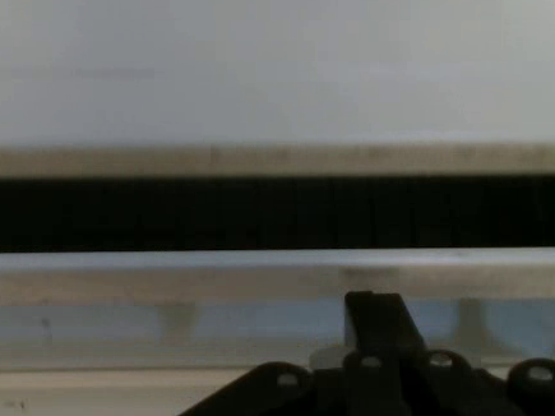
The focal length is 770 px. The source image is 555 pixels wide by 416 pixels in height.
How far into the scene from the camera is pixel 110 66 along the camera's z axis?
0.190 meters

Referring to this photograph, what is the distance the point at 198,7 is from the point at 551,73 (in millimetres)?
88

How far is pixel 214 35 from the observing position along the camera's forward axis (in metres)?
0.193

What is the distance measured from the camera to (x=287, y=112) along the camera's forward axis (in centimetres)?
18.8

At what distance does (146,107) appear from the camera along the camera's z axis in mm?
187

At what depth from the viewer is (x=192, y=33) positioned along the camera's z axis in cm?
19.2

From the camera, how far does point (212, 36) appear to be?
0.192m

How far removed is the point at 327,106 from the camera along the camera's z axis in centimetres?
18.9

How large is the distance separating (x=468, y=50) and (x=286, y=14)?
0.046 m

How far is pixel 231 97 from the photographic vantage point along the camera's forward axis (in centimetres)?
18.8

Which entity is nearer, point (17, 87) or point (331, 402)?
point (331, 402)

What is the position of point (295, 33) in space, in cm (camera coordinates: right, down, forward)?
(0.4, -4.4, 19.3)

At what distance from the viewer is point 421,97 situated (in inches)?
7.47

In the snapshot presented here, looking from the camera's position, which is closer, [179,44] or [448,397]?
[448,397]

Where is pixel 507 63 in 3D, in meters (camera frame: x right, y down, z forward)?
(0.056, -0.035, 0.193)

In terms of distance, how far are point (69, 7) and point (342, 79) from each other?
0.234 ft

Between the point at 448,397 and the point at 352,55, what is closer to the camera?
the point at 448,397

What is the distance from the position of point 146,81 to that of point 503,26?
89mm

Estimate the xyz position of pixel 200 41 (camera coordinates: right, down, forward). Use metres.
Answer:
(-0.019, -0.042, 0.192)

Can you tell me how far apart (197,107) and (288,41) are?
0.094 feet

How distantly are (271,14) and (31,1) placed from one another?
6.1 cm
